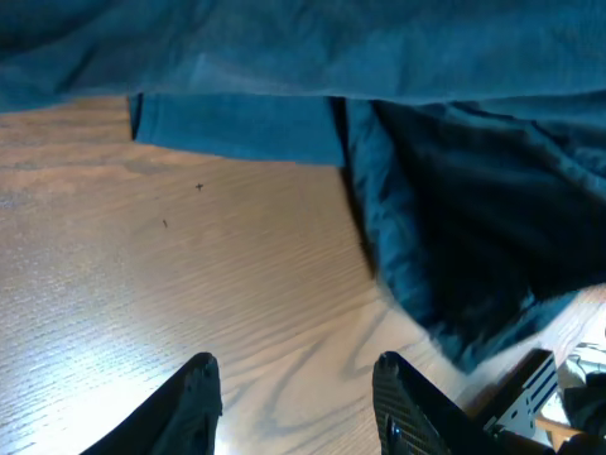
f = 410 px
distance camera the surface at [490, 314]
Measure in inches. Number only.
15.4
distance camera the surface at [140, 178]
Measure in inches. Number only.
11.4
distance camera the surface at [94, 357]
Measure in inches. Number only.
10.6
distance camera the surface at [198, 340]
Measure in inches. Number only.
12.3
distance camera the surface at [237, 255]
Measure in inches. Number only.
13.1
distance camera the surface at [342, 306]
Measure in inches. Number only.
15.7
